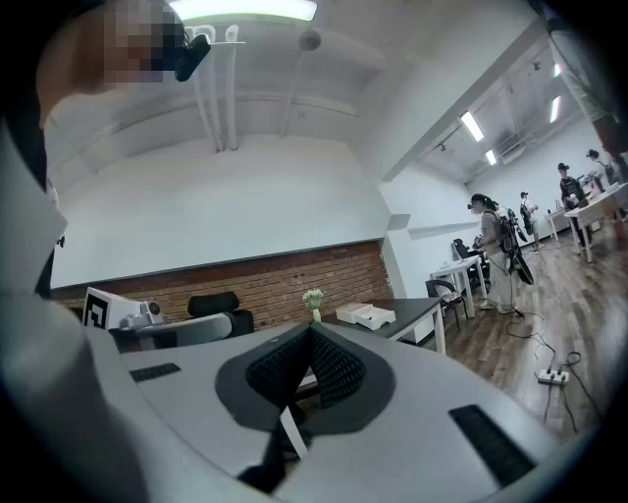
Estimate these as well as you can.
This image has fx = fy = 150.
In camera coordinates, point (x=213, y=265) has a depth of 1.2 m.
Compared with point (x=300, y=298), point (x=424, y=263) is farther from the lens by 0.7 m.
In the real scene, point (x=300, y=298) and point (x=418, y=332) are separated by 1.5 m, point to point.
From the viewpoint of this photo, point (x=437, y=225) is 2.3 m away.
